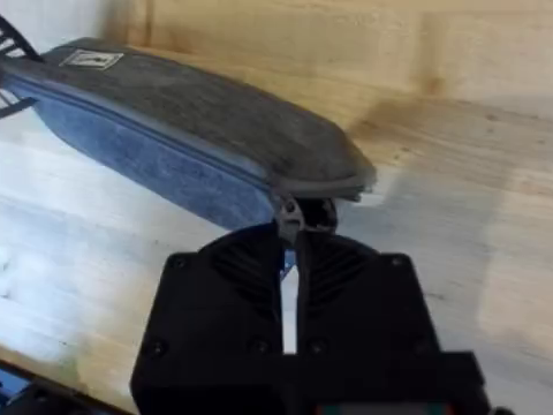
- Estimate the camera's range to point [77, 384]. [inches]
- 14.3 in or so.
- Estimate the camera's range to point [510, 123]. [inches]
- 9.5 in or so.
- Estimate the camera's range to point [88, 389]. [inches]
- 14.2 in or so.
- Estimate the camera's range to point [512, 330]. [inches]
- 10.1 in or so.
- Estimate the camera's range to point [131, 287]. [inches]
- 13.2 in or so.
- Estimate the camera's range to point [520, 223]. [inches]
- 9.7 in or so.
